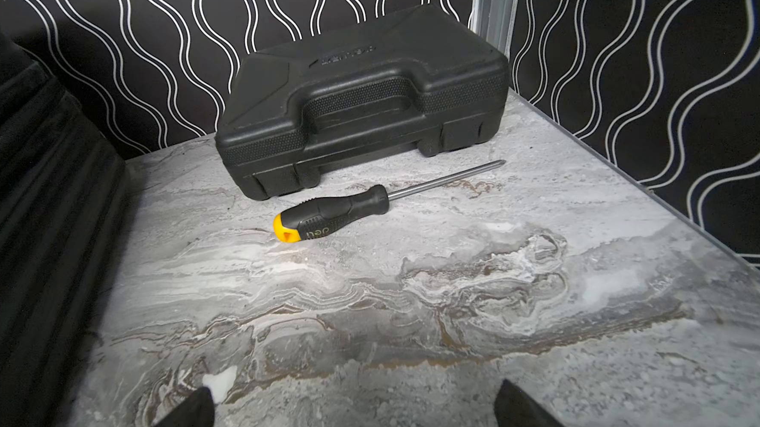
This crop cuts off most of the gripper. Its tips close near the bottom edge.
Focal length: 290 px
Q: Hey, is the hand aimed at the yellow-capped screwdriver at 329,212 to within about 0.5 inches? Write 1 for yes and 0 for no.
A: 0
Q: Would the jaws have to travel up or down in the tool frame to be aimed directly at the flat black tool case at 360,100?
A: Up.
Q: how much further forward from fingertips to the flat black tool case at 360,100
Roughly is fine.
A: Roughly 21 centimeters.
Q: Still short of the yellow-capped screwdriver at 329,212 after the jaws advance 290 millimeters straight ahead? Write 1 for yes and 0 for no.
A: 0
